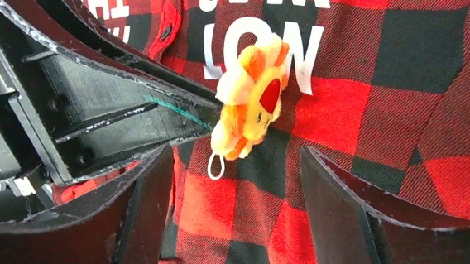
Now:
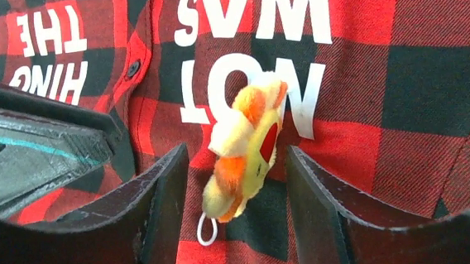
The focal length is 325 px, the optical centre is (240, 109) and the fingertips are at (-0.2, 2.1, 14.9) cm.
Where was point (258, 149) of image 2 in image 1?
[258, 99]
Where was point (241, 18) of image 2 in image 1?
out of view
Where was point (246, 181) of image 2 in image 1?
[247, 125]
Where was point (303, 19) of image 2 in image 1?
out of view
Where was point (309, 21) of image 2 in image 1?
out of view
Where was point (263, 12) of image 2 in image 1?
out of view
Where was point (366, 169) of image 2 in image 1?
[354, 121]
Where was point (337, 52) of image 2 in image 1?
[334, 16]
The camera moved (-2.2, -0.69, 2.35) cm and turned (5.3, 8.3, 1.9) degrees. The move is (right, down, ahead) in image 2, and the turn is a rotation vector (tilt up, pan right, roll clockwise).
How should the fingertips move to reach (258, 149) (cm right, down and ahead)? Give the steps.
Same point in image 1: (258, 99)
Lens distortion: small
With the camera's turn undone = (258, 99) rotated by (-5.3, -8.3, -1.9) degrees = (211, 129)
Parallax in x = 211 - 258 = -47 px
Pixels from centre = 211 - 240 = -29 px
Depth = (focal length × move right - pixels from centre × move ahead) / parallax = (325 × (-2.2) - (-29) × 2.35) / (-47) = (-715 - (-68.15)) / (-47) = -646.85 / (-47) = 13.8 cm
Right of the camera = (x - centre x) × depth / focal length = (258 - 240) × 13.8 / 325 = 0.8 cm
Down from the camera = (y - centre y) × depth / focal length = (149 - 109) × 13.8 / 325 = 1.7 cm
Offset = (right, down, depth) - fingertips = (0.8, 1.7, 13.8) - (-0.2, 2.1, 14.9) = (1.0, -0.4, -1.1) cm
Between the fingers? maybe
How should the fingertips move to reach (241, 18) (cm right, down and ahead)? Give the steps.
Same point in image 1: out of view, so can't triangulate
Depth by eye ≈ 17.1 cm
Right of the camera = (x - centre x) × depth / focal length = (241 - 240) × 17.1 / 325 = 0.1 cm
Down from the camera = (y - centre y) × depth / focal length = (18 - 109) × 17.1 / 325 = -4.8 cm
Offset = (right, down, depth) - fingertips = (0.1, -4.8, 17.1) - (-0.2, 2.1, 14.9) = (0.3, -6.9, 2.2) cm
Between the fingers? no
